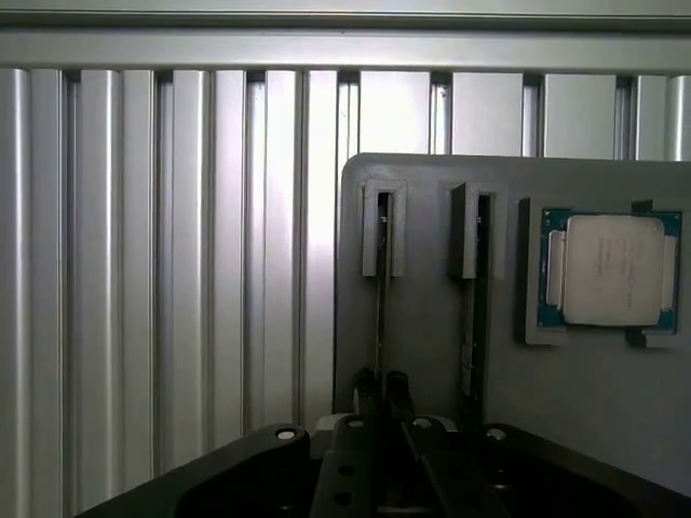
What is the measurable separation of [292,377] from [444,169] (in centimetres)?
10.8

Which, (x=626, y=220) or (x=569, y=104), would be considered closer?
(x=626, y=220)

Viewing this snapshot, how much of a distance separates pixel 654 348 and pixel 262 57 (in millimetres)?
202

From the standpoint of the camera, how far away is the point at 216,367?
7.27 inches

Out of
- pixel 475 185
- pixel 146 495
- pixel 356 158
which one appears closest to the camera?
pixel 146 495

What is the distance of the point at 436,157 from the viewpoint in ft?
0.561

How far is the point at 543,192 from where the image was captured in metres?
0.168

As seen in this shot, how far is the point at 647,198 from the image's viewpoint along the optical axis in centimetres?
16.9

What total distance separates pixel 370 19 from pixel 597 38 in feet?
0.320

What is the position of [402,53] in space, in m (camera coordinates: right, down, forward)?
(0.025, -0.090, 0.180)

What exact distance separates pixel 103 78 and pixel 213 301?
0.354 feet

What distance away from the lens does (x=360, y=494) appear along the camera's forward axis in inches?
3.00

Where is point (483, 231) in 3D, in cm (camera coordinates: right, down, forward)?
(5.0, -1.2, 15.3)

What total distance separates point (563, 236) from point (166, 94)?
0.573 ft

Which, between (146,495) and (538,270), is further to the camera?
(538,270)

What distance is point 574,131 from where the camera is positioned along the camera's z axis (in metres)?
0.178

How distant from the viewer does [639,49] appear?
0.179 meters

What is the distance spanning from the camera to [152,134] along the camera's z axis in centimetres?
18.3

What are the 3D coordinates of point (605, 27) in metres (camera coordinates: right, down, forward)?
(0.113, -0.103, 0.182)

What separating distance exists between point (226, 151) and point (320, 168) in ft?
0.136

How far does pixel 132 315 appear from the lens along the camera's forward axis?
18.4cm

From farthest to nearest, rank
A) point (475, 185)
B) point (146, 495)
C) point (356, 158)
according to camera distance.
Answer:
point (356, 158)
point (475, 185)
point (146, 495)
